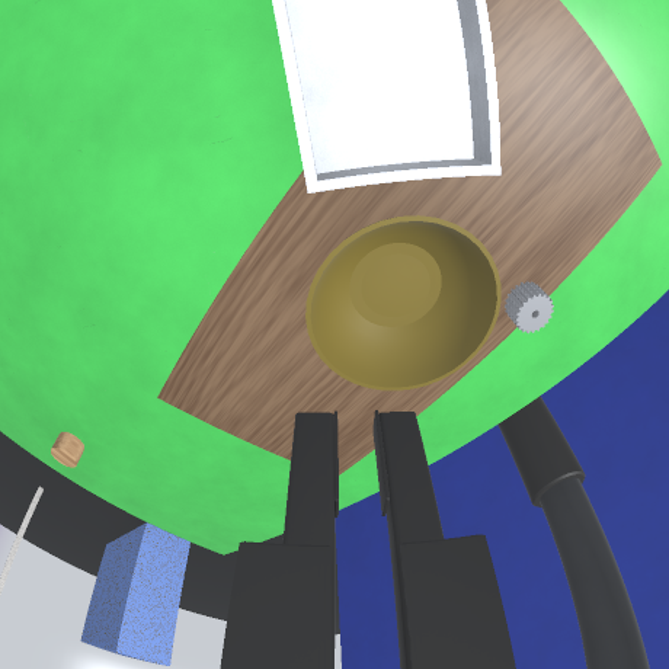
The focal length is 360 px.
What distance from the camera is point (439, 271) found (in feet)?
0.79

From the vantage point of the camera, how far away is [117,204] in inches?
7.98

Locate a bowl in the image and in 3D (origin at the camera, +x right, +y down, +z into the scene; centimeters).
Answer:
(403, 303), at (4.9, -2.2, 25.4)

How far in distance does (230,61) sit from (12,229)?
21.4 cm

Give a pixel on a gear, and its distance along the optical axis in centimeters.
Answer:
(528, 307), 24.0 centimeters

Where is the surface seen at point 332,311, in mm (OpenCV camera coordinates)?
(-1, -15, 240)

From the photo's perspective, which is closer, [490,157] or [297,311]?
[490,157]

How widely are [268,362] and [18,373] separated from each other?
285mm

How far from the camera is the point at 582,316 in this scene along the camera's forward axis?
0.896 feet

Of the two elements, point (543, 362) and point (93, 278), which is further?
point (543, 362)

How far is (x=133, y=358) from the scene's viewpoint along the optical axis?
27.6 centimetres

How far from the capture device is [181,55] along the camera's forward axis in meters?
0.15

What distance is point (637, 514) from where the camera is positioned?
1.185 ft

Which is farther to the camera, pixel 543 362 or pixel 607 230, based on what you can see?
pixel 543 362

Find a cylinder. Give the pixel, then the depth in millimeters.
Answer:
(67, 450), 317 millimeters

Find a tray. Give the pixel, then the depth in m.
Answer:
(384, 51), 0.160 m

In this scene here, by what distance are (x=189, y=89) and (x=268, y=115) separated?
5.2cm

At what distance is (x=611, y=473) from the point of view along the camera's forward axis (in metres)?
0.43

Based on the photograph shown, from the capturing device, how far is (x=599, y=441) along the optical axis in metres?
0.48

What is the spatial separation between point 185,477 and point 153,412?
11.3cm

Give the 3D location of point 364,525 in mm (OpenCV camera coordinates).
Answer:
(70, 433, 741)
